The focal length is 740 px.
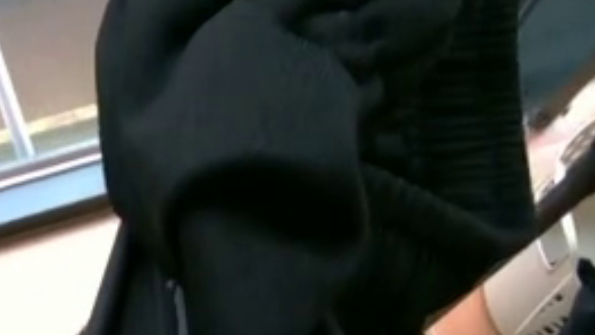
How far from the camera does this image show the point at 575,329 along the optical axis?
100.7 centimetres

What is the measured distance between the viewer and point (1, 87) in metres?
1.028

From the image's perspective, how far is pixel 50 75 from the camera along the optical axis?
3.482ft

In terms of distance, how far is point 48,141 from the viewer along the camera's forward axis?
1218 millimetres

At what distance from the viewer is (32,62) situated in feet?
3.326

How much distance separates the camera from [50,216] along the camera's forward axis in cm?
127.6

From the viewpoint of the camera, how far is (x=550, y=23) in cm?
133.4
